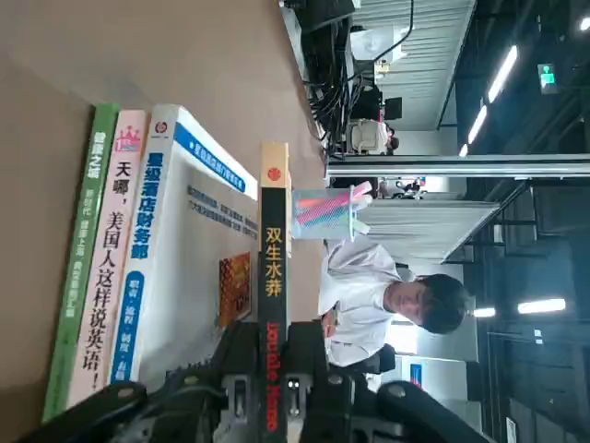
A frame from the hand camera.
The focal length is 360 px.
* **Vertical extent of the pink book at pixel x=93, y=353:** 28 mm.
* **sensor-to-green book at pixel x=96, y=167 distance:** 169 mm.
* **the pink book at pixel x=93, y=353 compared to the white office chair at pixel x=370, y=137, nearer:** The pink book.
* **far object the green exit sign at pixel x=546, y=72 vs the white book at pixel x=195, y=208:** The green exit sign.
